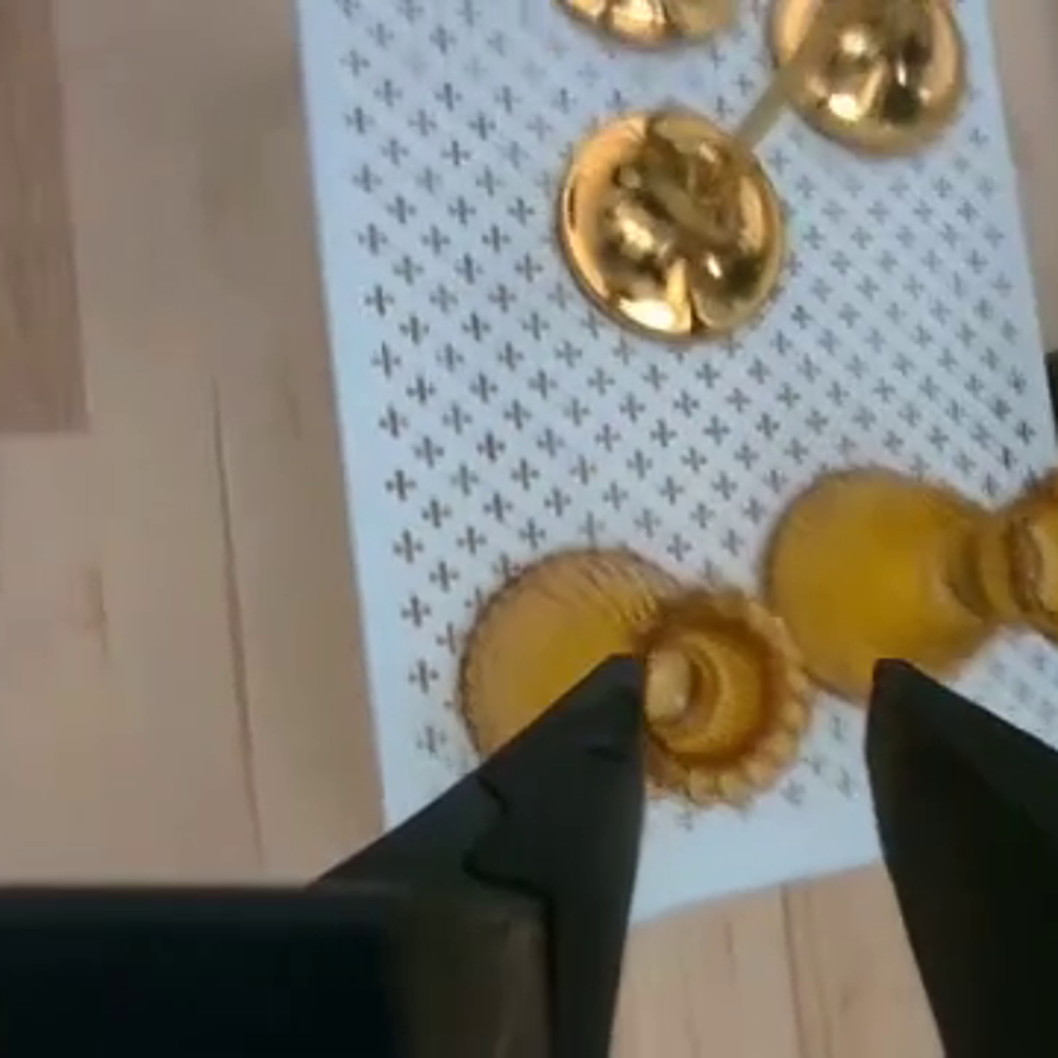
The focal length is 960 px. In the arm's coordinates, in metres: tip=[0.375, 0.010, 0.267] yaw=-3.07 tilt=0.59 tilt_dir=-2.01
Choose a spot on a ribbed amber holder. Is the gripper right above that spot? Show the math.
Ribbed amber holder: at (592, 603)
Spot straight below the gripper: (475, 681)
Error right in the image ~ 0.009 m
Error up in the image ~ 0.019 m
Image right, in the arm's axes = (cos(yaw), sin(yaw)) = (cos(-3.07), sin(-3.07)) = (-0.997, -0.072)
Image up, in the arm's axes = (-sin(yaw), cos(yaw)) = (0.072, -0.997)
Move = error right * image right + error up * image up = 0.009 * (-0.997, -0.072) + 0.019 * (0.072, -0.997) = (-0.008, -0.020) m
New position = tip + move = (0.375, 0.010) + (-0.008, -0.020) = (0.367, -0.010) m
Distance to move = sqrt((-0.008)**2 + (-0.020)**2) = 0.022 m
Lined up (within 0.02 m)? 0.022 >= 0.02, so no
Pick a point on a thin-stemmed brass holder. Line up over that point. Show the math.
Thin-stemmed brass holder: at (886, 83)
Spot straight below the gripper: (475, 681)
Error right in the image ~ 0.098 m
Error up in the image ~ 0.179 m
Image right, in the arm's axes = (cos(yaw), sin(yaw)) = (cos(-3.07), sin(-3.07)) = (-0.997, -0.072)
Image up, in the arm's axes = (-sin(yaw), cos(yaw)) = (0.072, -0.997)
Move = error right * image right + error up * image up = 0.098 * (-0.997, -0.072) + 0.179 * (0.072, -0.997) = (-0.085, -0.186) m
New position = tip + move = (0.375, 0.010) + (-0.085, -0.186) = (0.290, -0.176) m
Distance to move = sqrt((-0.085)**2 + (-0.186)**2) = 0.205 m
Lined up to begin with (within 0.02 m)? 0.205 >= 0.02, so no
